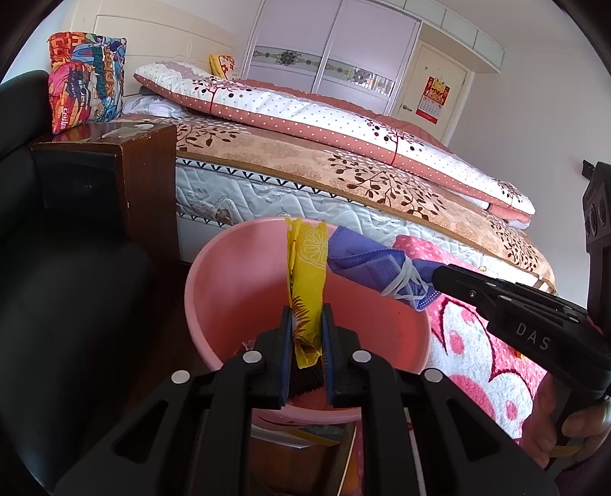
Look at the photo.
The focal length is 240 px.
[request] i need the depth for the yellow wrapper seen at (306, 275)
Use a full sentence.
[reply] Seen from the camera, the yellow wrapper seen at (306, 275) lies at a depth of 129 mm.
[request] Distance of pixel (437, 134) from the lens? Tell me briefly.
[reply] From the lens, pixel (437, 134) is about 2825 mm away.
[request] Depth estimate for pixel (411, 72), please. Tell me briefly.
[reply] From the lens, pixel (411, 72) is about 2303 mm away.
[request] Which has the larger distance to the camera, pixel (438, 70) or the pink basin seen at (229, 282)? Use a full sentence.
[reply] Depth comparison of pixel (438, 70) and the pink basin seen at (229, 282): the farther is pixel (438, 70).
[request] Note to self: check how much farther pixel (430, 110) is from the camera than pixel (143, 385). Use a full sentence.
[reply] Measured from the camera, pixel (430, 110) sits behind pixel (143, 385) by 2231 mm.
[request] Is pixel (247, 155) further back in the scene than pixel (342, 313)? Answer yes or no.
[reply] yes
